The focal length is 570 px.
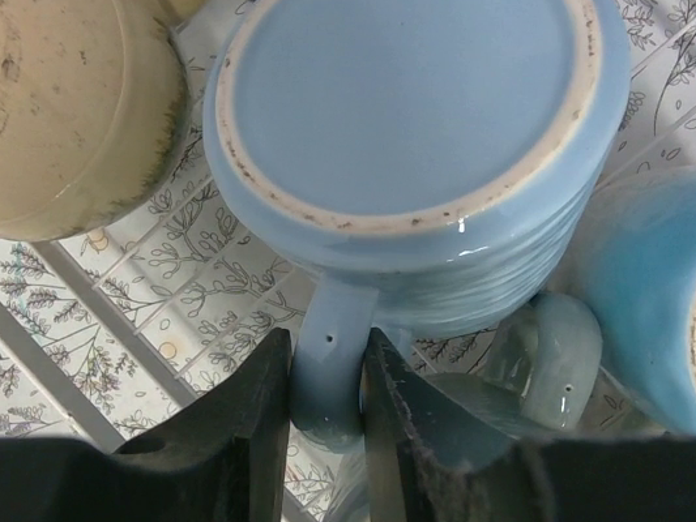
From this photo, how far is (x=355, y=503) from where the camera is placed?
151mm

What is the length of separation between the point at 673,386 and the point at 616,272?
0.116ft

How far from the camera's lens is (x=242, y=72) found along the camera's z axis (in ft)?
0.488

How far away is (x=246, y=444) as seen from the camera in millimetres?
76

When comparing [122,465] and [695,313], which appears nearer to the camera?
[122,465]

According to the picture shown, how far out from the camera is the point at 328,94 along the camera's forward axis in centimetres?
14.2

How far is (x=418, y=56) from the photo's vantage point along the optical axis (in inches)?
5.46

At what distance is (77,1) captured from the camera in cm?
15.0

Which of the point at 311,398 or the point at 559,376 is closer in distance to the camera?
the point at 311,398

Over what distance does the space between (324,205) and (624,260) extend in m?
0.089

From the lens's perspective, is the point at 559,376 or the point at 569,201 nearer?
the point at 569,201

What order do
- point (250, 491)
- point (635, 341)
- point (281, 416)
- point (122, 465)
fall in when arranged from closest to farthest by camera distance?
point (122, 465) → point (250, 491) → point (281, 416) → point (635, 341)

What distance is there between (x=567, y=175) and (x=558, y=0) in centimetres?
4.2

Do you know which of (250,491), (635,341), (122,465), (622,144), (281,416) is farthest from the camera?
(622,144)

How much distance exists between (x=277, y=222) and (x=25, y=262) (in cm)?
20.8

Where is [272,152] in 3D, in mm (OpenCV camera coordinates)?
(-19, -27, 140)

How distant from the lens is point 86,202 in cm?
16.7

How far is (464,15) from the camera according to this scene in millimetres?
138

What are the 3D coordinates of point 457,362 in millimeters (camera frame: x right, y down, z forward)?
(53, 49, 276)

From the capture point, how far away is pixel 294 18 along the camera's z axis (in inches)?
5.93

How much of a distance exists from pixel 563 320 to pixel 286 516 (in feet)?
0.637

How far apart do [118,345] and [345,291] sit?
19.3cm

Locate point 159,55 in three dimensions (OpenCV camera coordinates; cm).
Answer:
(-5.8, -6.3, 17.2)
